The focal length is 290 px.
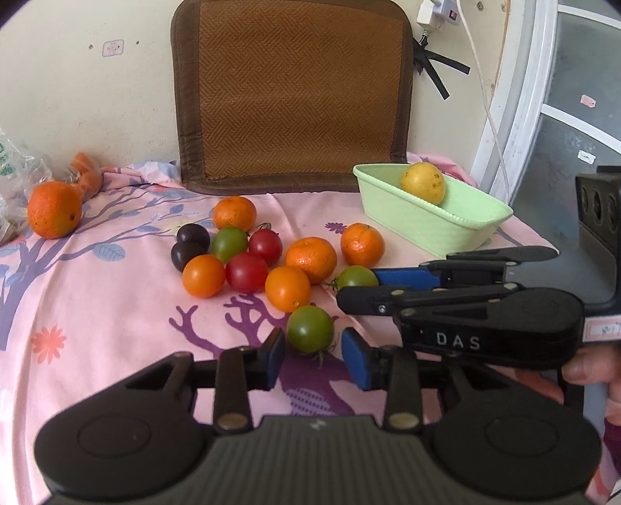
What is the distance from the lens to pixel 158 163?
36.1 cm

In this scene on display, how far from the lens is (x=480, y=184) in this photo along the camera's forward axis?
61.5 centimetres

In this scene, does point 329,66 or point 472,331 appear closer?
point 472,331

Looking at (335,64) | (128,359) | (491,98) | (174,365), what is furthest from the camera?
(491,98)

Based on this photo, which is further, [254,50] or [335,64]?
[335,64]

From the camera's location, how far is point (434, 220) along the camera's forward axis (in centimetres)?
25.9

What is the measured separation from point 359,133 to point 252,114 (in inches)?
7.23

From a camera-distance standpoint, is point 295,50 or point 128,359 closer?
point 128,359

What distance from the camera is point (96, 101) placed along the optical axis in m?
0.28

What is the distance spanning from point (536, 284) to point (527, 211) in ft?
1.83

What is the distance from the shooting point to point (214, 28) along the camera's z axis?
0.28 meters

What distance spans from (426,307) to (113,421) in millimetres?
132

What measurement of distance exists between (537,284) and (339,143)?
406 mm

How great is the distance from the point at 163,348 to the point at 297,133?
1.251ft

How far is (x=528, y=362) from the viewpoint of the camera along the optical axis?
0.09 metres

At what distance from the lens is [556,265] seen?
0.13 m

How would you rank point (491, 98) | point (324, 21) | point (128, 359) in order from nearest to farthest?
point (128, 359), point (324, 21), point (491, 98)

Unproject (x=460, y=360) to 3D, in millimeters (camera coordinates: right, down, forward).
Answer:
(50, 33, 90)

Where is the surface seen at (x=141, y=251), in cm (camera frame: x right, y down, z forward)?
(-15.7, -1.4, 22.4)

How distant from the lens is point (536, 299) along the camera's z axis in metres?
0.11

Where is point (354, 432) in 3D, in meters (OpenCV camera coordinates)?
(0.008, 0.036, 0.055)

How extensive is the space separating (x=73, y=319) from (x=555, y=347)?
27.4 centimetres

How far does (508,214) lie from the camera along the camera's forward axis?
0.967ft
